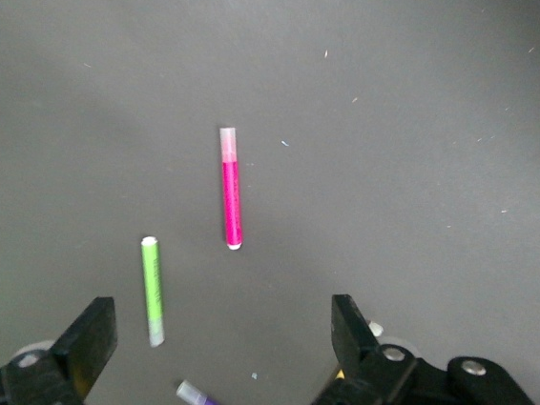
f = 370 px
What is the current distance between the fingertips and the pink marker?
About 9.2 in
